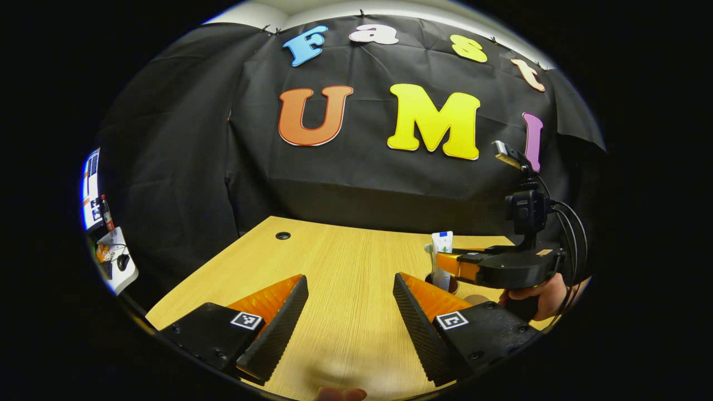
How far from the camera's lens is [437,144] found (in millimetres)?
530

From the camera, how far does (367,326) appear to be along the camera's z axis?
0.247 m

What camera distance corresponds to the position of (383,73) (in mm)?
476

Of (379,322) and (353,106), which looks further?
(353,106)

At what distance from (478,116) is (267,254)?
86.2 cm

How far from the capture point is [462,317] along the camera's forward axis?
0.205 ft

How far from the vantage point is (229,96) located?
454 mm

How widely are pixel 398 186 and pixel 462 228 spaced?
330mm

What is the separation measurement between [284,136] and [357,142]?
0.894 ft

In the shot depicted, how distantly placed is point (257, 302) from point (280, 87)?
0.795 meters

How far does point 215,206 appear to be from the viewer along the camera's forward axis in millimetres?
556

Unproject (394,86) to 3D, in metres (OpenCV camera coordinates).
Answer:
(0.141, -0.469, 0.484)

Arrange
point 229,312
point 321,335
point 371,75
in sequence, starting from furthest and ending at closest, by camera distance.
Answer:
point 371,75, point 321,335, point 229,312

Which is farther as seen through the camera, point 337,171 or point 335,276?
point 337,171

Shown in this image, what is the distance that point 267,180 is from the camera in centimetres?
62.1

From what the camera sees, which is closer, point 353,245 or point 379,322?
point 379,322

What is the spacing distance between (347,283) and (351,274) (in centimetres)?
3.2

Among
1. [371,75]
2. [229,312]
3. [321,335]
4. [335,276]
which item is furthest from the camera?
[371,75]

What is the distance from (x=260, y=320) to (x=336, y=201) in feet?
1.872

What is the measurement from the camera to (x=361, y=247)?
0.518m

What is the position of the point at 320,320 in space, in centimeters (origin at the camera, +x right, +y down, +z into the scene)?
(-6.1, 23.7, 25.2)

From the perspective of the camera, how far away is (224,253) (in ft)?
1.269

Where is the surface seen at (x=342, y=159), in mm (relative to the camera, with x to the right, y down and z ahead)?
(-41, -175, 584)
